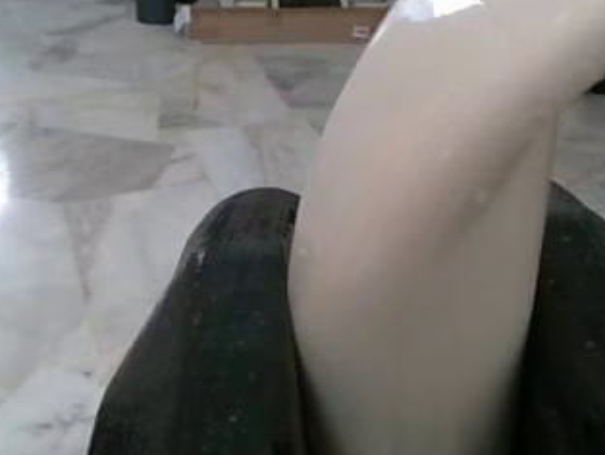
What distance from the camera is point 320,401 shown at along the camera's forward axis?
0.07m

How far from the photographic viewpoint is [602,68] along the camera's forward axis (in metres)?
0.08

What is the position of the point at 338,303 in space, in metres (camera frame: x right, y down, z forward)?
(0.003, 0.006, 0.061)

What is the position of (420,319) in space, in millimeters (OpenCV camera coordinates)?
(9, 7, 60)

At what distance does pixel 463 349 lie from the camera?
62 millimetres

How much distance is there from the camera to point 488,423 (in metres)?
0.07

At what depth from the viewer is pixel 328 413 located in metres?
0.07

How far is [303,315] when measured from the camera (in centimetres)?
6.3

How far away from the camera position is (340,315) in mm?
61

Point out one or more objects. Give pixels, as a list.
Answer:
- curved cream dustpan handle (451, 195)

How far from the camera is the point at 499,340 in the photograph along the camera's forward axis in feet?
0.20
